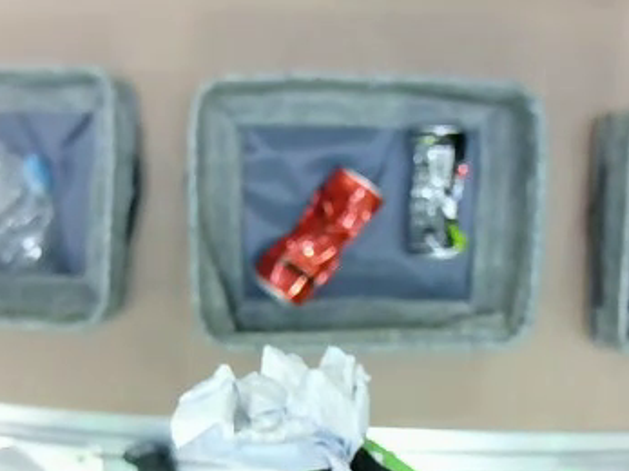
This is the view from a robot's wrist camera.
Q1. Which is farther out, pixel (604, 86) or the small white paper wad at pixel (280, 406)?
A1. pixel (604, 86)

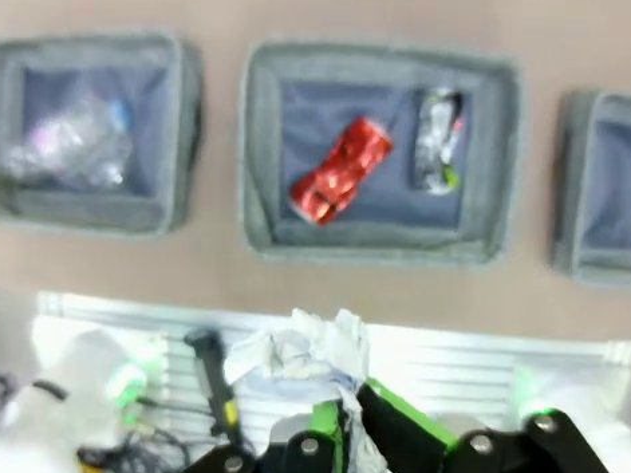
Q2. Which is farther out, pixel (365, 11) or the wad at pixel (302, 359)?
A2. pixel (365, 11)

